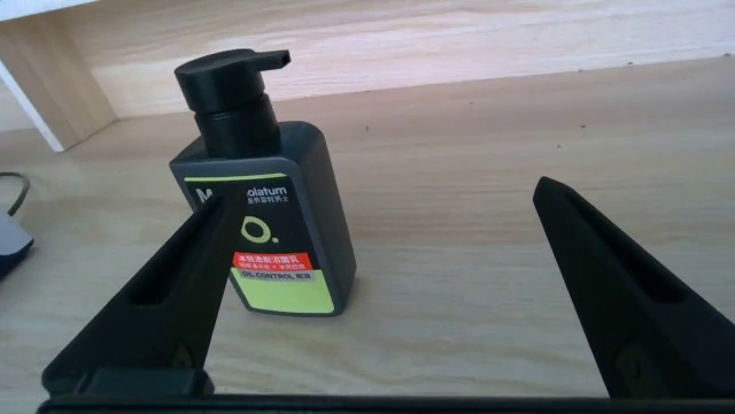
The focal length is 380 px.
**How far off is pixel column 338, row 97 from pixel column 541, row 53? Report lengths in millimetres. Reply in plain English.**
Going straight from pixel column 541, row 53 to pixel column 338, row 97 covers 242 mm.

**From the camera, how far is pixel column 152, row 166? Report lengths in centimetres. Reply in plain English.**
Pixel column 152, row 166 is at a depth of 39.2 cm.

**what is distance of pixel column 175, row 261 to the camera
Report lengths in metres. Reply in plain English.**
In camera coordinates, pixel column 175, row 261 has a depth of 0.088 m.

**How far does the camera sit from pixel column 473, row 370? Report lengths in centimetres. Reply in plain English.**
Pixel column 473, row 370 sits 16.0 cm from the camera.

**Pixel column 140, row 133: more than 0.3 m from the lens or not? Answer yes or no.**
Yes

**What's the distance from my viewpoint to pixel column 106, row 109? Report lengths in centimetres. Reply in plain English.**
The z-distance from the camera to pixel column 106, row 109 is 55.8 cm.

